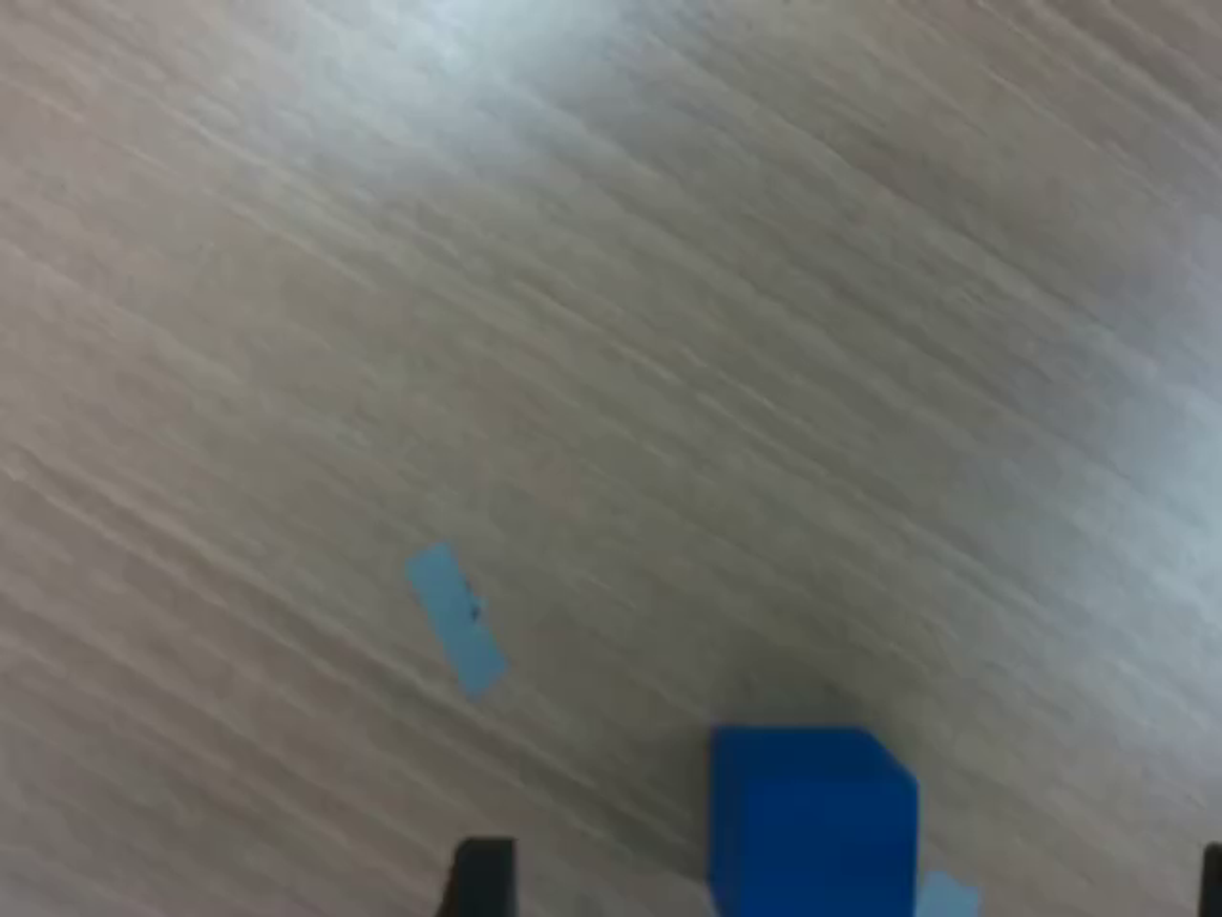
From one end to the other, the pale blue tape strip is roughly 0.024 m.
